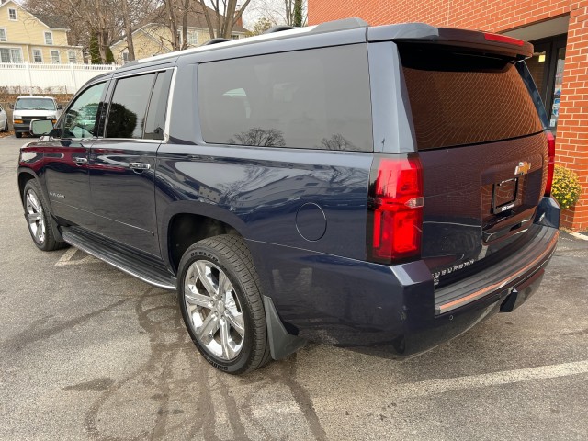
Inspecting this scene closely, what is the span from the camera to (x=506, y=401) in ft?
8.55

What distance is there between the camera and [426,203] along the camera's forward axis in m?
2.08

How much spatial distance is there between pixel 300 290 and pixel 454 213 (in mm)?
817

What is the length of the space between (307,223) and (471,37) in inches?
46.9

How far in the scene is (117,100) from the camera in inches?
150

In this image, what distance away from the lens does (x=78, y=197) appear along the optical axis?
13.8ft

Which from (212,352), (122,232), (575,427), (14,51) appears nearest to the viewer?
(575,427)

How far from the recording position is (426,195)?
6.79 ft

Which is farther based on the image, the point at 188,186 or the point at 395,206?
the point at 188,186

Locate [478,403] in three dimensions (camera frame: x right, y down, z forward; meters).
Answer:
(1.00, 1.00, 2.59)

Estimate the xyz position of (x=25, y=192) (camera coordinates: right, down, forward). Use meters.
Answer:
(-3.06, -0.32, 5.41)

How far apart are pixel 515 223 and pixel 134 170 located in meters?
2.49

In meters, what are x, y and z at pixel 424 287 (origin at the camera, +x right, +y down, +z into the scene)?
(0.56, 0.29, 2.05)

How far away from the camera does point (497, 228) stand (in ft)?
8.24

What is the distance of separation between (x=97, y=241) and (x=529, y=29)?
6519mm

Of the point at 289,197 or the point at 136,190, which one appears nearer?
the point at 289,197

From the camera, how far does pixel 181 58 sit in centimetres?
319

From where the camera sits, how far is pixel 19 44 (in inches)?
1844

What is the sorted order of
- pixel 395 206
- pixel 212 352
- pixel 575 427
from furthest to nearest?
1. pixel 212 352
2. pixel 575 427
3. pixel 395 206

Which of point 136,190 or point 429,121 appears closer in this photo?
point 429,121

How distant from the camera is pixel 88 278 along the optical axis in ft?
14.9

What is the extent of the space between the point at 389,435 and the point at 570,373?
1.30 m

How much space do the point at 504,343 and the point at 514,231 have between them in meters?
0.95
